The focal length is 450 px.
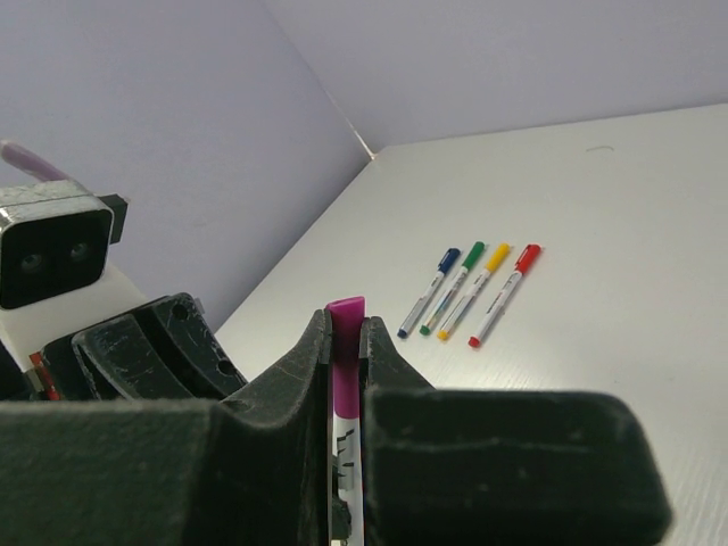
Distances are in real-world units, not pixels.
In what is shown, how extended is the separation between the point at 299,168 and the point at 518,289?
0.594 m

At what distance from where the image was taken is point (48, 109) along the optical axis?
0.660m

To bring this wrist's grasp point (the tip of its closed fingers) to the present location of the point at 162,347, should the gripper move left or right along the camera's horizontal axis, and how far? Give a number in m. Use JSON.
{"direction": "left", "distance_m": 0.087}

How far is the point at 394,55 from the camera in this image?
74.8 centimetres

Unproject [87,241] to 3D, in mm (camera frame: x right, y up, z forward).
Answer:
(-116, 11, 180)

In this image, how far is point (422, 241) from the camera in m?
0.645

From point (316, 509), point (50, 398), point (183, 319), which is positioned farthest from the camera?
point (183, 319)

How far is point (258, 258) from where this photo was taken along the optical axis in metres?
0.904

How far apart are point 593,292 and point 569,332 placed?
0.049m

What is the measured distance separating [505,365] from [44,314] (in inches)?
14.39

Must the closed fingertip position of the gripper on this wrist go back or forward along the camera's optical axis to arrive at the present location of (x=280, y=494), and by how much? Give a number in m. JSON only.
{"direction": "back", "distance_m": 0.091}

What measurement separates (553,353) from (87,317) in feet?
1.196

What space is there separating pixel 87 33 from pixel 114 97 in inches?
3.70

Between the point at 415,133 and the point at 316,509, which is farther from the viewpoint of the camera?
the point at 415,133

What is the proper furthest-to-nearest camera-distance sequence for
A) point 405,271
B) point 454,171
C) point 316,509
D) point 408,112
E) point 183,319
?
point 408,112
point 454,171
point 405,271
point 183,319
point 316,509

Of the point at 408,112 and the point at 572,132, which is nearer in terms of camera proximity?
the point at 572,132

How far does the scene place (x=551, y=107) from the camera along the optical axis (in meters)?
0.644

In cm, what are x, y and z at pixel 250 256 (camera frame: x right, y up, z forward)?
(-24.3, 2.6, 89.3)

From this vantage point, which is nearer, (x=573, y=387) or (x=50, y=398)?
(x=50, y=398)

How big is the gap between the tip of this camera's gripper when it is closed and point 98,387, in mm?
106

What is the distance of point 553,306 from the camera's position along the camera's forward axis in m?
0.442

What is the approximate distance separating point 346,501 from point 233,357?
0.600 meters

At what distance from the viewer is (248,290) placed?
0.898 meters

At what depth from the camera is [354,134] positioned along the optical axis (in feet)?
3.302

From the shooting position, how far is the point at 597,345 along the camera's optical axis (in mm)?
388

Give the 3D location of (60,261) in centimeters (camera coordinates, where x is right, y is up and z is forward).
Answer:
(-12.3, 0.3, 17.5)

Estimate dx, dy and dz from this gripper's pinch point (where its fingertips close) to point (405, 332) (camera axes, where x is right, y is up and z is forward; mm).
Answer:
(42, -57, 377)
